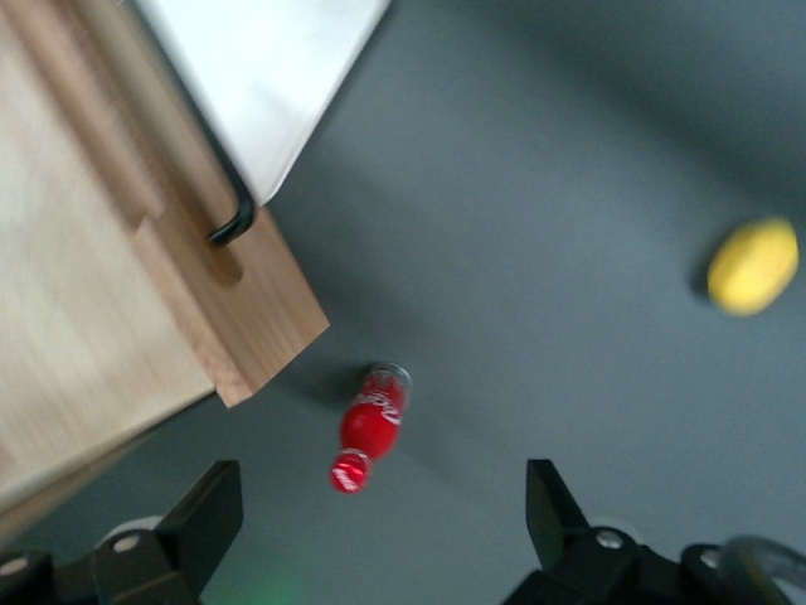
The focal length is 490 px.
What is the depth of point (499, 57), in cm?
46.0
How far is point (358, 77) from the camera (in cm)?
47.8
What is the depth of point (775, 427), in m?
0.516
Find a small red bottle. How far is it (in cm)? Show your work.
Location: (370, 425)
Edges: (342, 419), (395, 437)
Size in pixels = √((395 - 342)² + (437 - 419)²) = 56 px
Real size ≈ 5.1 cm
Depth = focal length · real size / size in pixels = 490 · 5.1 / 56 = 44.6 cm
